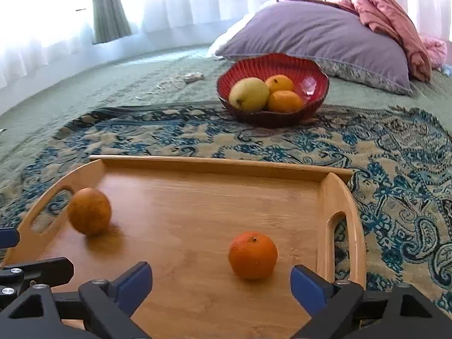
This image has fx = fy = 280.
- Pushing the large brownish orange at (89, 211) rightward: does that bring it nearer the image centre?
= yes
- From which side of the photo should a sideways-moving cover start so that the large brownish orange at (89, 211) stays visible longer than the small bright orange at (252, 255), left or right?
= right
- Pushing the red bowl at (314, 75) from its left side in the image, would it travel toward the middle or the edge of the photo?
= the edge
